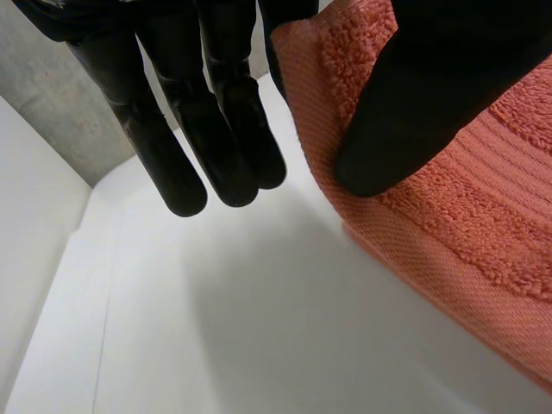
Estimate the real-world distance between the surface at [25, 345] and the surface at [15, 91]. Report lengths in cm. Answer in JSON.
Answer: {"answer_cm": 37.0}
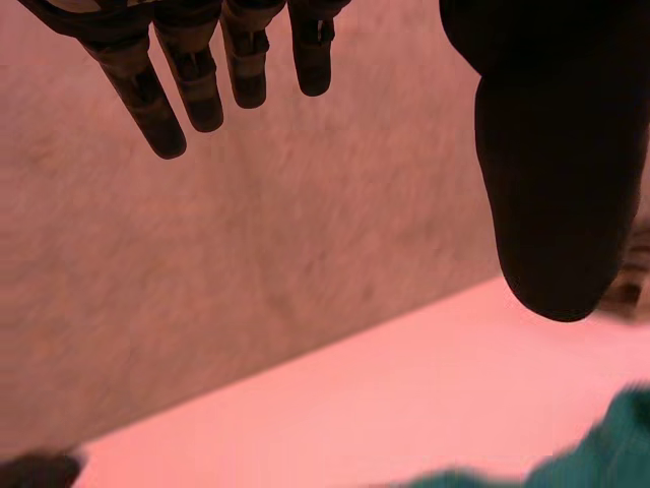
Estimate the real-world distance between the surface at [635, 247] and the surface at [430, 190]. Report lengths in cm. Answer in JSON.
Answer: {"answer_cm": 39.0}
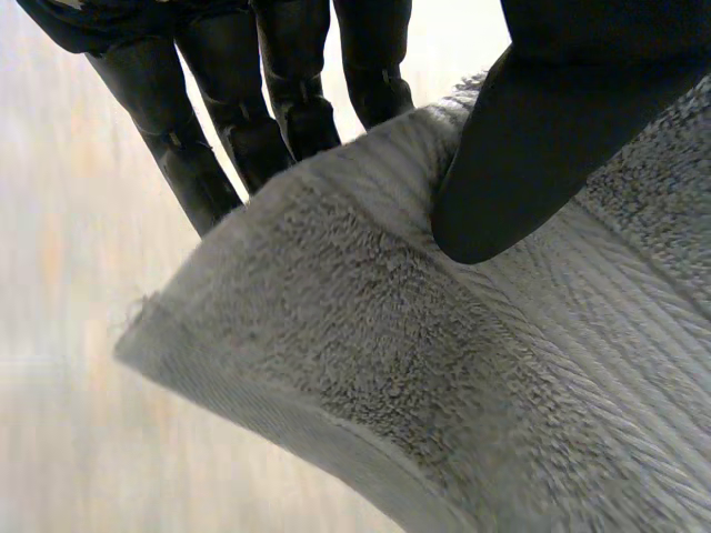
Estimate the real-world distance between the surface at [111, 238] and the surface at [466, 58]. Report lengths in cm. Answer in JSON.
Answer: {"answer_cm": 64.4}
